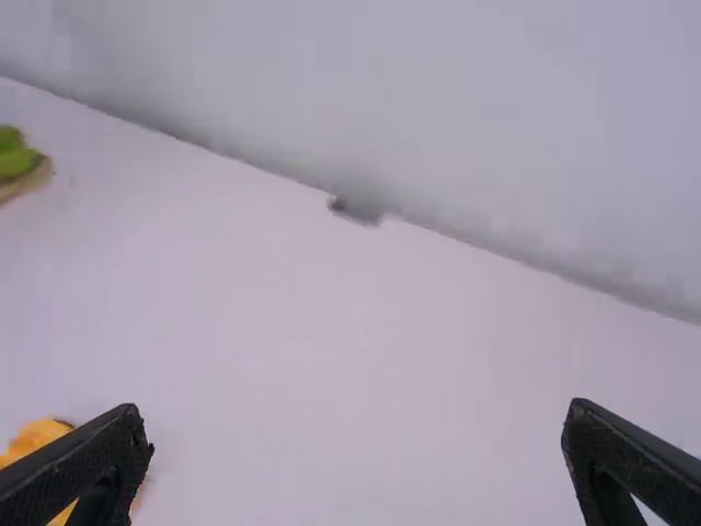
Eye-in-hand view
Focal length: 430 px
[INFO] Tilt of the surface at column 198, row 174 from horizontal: 0°
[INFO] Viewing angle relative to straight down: 44°
